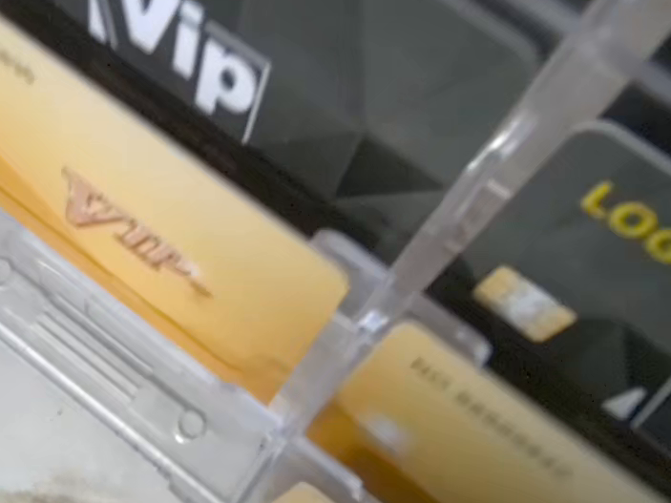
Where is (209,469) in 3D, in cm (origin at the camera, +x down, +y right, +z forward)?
(5.0, -3.2, 15.1)

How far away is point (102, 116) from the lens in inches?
3.60

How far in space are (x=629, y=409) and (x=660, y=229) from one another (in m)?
0.029

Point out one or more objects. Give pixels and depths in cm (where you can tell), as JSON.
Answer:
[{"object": "credit cards", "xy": [122, 187], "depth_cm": 10.1}, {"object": "clear rack", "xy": [581, 82]}]

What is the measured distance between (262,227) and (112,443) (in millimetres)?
89

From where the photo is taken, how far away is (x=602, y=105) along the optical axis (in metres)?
0.076

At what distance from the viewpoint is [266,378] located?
11.6 centimetres

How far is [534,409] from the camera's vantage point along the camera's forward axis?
0.088 meters

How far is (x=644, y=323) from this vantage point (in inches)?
3.35

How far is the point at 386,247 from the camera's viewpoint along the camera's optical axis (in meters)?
0.097

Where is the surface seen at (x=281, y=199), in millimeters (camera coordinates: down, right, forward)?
(-7, -9, 101)

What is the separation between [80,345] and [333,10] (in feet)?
0.360

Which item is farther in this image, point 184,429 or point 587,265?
point 184,429

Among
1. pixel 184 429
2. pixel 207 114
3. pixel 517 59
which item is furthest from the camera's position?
pixel 184 429

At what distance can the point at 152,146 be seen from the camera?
0.090 meters

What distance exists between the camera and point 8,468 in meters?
0.148

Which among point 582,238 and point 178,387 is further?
point 178,387

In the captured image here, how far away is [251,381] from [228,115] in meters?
0.048
